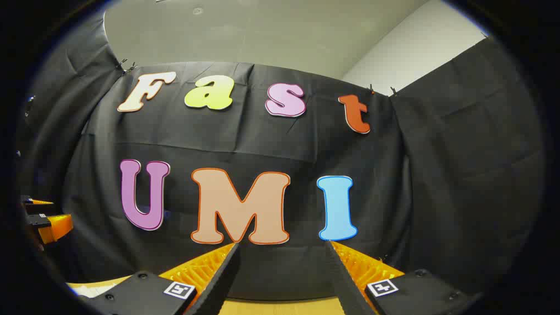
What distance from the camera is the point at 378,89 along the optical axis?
132.7 cm

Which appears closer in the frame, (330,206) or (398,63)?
(330,206)

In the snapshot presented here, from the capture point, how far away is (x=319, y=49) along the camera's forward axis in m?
1.60

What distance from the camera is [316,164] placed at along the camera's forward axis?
70.7cm

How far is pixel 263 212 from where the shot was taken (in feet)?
1.96

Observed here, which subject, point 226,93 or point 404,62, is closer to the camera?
point 226,93

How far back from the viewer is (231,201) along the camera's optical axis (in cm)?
58.6

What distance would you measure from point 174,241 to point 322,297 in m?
0.66

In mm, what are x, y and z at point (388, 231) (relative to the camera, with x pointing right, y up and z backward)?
(507, -385, -643)

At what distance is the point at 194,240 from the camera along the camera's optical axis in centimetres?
52.0

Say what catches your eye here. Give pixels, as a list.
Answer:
- table (281,312)

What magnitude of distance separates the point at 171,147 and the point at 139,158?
5.99 inches

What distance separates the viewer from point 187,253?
511 mm

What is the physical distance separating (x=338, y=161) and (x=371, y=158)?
0.652ft

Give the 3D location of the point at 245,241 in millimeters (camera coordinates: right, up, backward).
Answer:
(-124, -337, -557)

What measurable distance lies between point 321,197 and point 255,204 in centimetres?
25.9

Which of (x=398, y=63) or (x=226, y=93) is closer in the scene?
(x=226, y=93)

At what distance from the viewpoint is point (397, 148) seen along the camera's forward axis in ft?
2.78
